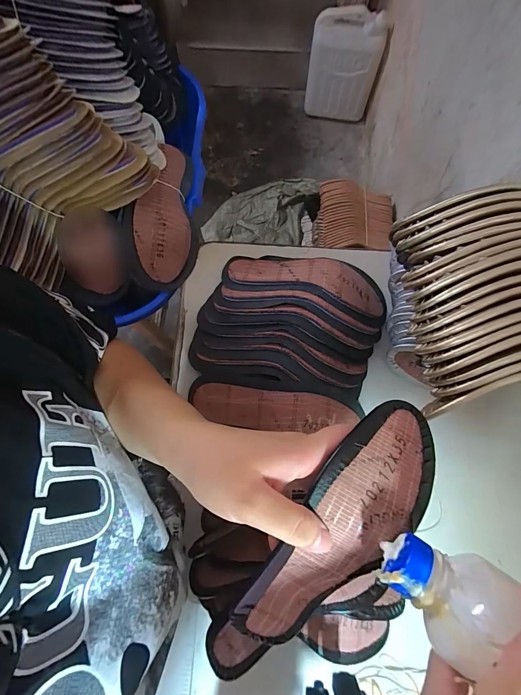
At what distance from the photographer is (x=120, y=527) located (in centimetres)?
22.8

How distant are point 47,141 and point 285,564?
0.437 meters

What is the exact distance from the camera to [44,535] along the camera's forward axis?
0.183 meters

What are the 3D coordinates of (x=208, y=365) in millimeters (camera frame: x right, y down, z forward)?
(-70, 24, 426)

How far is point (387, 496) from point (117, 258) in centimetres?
41.6

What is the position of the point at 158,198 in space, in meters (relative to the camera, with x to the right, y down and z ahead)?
(-0.144, -0.210, 0.451)

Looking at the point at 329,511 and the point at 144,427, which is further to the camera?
the point at 144,427

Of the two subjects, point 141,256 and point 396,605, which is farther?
point 141,256

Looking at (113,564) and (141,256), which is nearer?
(113,564)

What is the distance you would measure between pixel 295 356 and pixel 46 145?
346mm

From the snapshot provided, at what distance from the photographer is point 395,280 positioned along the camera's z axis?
0.421 meters

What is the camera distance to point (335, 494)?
20.3 centimetres

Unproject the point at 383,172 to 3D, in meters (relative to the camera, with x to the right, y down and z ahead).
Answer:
(0.420, -0.597, 1.086)

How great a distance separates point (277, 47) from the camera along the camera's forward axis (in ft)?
3.921

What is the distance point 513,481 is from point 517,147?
0.502 metres

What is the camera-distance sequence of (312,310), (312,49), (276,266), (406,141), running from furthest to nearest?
(312,49), (406,141), (276,266), (312,310)

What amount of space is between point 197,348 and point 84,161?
24.5cm

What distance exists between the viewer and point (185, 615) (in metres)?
0.388

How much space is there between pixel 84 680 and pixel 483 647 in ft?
0.681

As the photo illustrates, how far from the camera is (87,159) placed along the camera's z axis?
0.351 meters

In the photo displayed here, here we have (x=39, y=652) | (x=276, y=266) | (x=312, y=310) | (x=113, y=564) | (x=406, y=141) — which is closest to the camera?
(x=39, y=652)

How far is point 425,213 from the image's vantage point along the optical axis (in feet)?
0.979

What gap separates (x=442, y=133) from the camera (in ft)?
2.473
